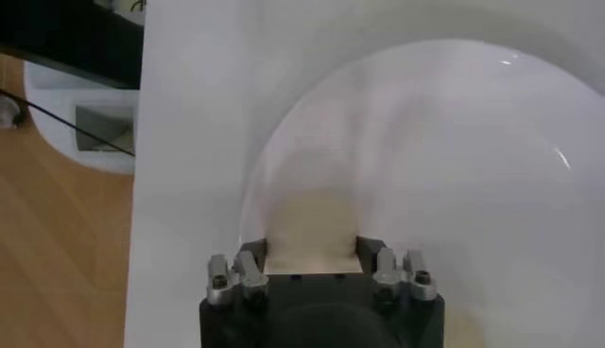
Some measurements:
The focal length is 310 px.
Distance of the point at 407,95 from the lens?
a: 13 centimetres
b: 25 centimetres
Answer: b: 25 centimetres
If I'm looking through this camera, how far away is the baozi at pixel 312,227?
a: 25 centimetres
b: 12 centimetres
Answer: a: 25 centimetres
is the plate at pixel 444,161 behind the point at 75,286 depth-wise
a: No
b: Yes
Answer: a: No
